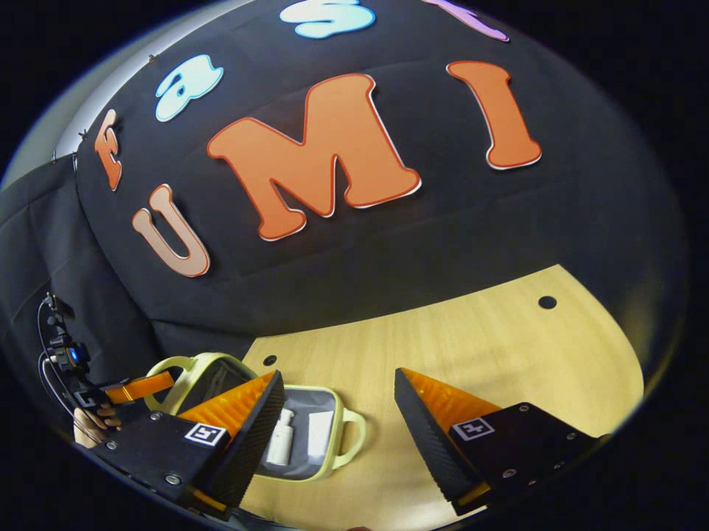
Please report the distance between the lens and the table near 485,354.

17.8 in

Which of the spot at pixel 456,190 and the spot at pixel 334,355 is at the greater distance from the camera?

the spot at pixel 334,355

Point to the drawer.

This photo doesn't show any drawer.

